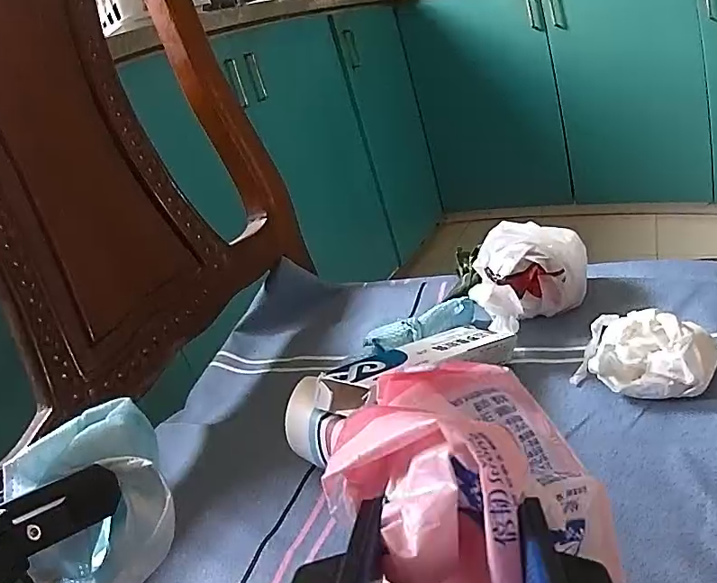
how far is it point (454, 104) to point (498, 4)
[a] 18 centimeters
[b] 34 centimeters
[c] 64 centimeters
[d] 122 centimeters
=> b
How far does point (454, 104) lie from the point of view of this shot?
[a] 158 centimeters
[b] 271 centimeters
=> a
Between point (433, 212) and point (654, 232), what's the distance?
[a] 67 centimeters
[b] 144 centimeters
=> a
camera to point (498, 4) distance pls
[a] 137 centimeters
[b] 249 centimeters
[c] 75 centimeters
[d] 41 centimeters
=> a
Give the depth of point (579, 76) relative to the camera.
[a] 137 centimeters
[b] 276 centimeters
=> a
